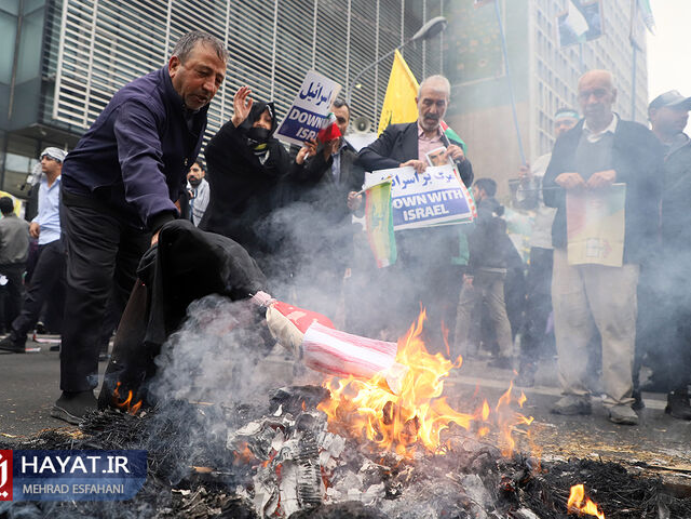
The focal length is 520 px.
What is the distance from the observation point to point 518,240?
8858 mm

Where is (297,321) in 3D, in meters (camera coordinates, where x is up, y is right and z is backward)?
(-0.23, -0.18, -1.91)

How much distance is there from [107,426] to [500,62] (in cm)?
956

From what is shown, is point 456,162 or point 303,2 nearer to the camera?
point 456,162

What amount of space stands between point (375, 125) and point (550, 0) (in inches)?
403

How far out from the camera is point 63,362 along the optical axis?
2.82m

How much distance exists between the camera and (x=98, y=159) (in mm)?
2808

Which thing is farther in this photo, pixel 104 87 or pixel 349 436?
pixel 104 87

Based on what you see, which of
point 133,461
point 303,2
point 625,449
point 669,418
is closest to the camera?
point 133,461

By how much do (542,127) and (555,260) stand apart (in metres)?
7.69

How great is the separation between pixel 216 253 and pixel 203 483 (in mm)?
835

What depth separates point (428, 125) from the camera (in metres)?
4.45

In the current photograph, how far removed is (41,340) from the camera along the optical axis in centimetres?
718

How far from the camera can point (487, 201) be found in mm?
6613

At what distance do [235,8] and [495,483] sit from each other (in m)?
13.7

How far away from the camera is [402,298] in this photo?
169 inches

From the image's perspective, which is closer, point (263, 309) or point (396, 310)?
point (263, 309)

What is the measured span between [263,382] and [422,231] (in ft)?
6.76

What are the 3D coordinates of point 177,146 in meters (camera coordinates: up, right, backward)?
(0.62, -0.92, -2.86)

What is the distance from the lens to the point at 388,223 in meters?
4.24

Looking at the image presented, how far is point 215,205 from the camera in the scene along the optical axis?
3.88 meters

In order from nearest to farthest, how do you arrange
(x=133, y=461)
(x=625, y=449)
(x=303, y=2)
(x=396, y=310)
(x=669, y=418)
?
(x=133, y=461), (x=625, y=449), (x=669, y=418), (x=396, y=310), (x=303, y=2)

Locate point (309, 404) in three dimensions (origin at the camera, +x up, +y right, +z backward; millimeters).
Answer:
(-542, -135, -1953)
